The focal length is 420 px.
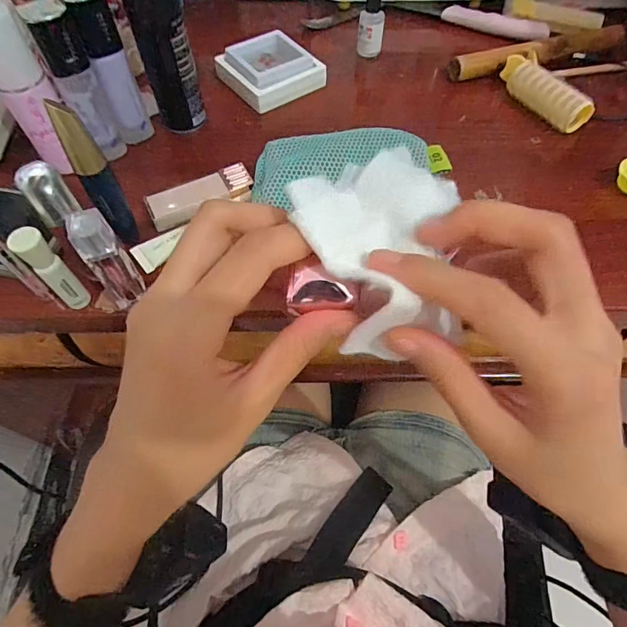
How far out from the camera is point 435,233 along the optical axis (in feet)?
0.520

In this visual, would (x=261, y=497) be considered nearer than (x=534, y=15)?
Yes

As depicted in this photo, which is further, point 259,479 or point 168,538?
point 259,479

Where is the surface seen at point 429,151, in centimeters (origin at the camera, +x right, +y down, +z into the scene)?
(9.4, -13.1, 34.1)

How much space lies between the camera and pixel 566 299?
15.0 cm

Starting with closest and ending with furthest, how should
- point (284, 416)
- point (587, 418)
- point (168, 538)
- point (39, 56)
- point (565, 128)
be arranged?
point (587, 418) → point (168, 538) → point (39, 56) → point (565, 128) → point (284, 416)

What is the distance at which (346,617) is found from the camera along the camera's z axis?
307 millimetres

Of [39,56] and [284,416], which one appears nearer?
[39,56]

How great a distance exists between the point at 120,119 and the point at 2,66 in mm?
90

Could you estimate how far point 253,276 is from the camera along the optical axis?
0.151 meters

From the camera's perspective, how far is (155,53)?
0.369 metres

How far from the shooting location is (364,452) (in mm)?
470

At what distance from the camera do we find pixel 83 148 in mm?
273

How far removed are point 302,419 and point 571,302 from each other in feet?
1.284

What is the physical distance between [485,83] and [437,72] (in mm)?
55

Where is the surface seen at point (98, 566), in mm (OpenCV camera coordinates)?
(-95, 112, 187)

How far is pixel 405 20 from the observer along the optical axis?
52.5 centimetres

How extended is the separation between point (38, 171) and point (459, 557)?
17.53 inches

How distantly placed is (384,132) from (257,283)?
25.8cm

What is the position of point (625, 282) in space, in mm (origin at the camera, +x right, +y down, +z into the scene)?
(289, -28, 390)

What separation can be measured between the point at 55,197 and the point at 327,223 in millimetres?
200

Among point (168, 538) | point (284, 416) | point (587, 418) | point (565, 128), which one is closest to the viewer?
point (587, 418)

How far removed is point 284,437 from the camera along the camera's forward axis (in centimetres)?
48.8
